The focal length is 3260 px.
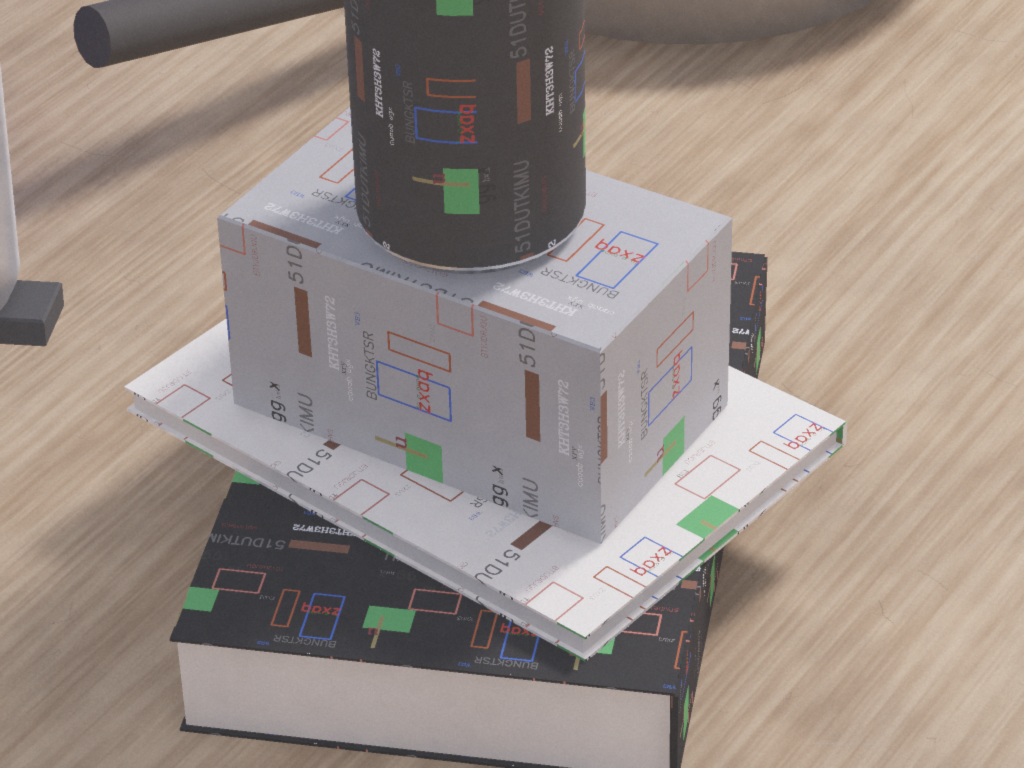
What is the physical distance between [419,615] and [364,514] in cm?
3.9

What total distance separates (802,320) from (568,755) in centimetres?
22.7

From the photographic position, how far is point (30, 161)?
1176 mm

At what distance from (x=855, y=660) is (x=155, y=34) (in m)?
0.344

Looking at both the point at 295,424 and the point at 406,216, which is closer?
the point at 406,216

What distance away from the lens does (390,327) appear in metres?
0.929

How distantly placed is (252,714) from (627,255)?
169mm

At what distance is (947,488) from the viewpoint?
1019mm

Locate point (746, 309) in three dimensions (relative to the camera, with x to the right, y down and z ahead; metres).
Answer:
(0.074, -0.024, 1.035)

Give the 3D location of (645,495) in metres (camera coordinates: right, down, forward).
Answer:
(0.039, 0.032, 0.948)

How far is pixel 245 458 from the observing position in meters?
0.972

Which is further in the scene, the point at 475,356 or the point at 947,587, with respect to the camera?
the point at 947,587

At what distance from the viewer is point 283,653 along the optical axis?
91.3cm

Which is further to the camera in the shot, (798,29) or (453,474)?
(798,29)

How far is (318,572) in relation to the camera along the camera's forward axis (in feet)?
3.079

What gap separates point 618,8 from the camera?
1.213 metres

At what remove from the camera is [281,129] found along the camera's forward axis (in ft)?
3.901
